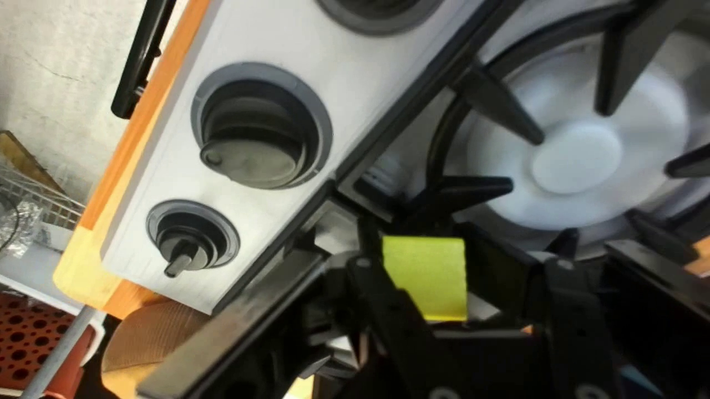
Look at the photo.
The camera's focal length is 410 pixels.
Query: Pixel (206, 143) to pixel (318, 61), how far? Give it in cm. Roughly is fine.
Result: 5
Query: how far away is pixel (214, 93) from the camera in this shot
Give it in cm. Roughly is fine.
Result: 15
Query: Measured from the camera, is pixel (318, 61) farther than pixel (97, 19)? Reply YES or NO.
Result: NO.
